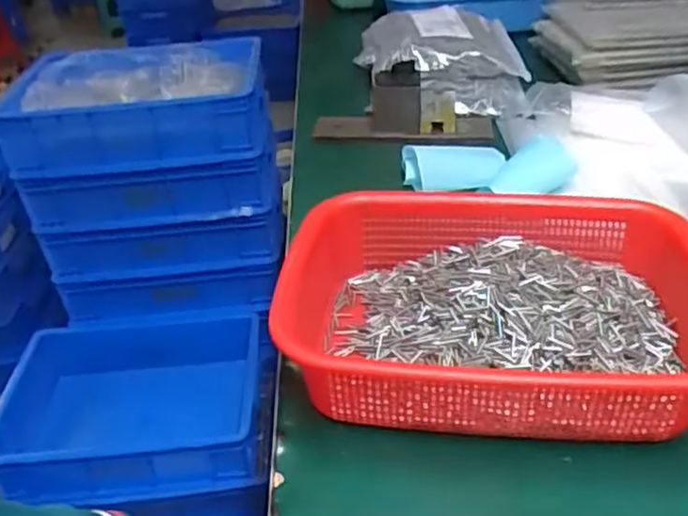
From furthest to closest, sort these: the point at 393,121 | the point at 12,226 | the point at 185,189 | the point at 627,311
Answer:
the point at 12,226, the point at 185,189, the point at 393,121, the point at 627,311

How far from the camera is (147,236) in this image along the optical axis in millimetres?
1158

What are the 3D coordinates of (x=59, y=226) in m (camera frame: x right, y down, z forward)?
(-0.468, -0.052, 1.141)

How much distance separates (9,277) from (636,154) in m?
1.226

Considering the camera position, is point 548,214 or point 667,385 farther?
point 548,214

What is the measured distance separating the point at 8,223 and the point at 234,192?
0.587 m

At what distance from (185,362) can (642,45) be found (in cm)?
91.4

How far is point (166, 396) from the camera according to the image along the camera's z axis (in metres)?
1.230

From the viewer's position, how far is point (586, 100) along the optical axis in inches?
29.40

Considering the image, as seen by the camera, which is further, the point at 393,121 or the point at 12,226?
the point at 12,226

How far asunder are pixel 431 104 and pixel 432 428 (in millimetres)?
445

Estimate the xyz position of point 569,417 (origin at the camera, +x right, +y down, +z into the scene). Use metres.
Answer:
(0.135, 0.096, 0.405)

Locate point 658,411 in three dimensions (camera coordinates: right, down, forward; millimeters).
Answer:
(186, 91, 398)

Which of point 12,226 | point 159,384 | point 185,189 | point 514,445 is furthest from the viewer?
point 12,226

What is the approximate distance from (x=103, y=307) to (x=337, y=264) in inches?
31.19

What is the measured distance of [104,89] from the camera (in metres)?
1.223

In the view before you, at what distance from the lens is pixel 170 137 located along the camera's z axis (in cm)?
108.2

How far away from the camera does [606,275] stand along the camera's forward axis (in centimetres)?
52.2

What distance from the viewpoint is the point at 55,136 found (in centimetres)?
107.2

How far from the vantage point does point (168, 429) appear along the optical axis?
3.921 ft

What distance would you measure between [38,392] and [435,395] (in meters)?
1.021

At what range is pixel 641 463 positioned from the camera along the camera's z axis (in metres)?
0.412

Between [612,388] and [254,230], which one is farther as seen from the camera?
[254,230]
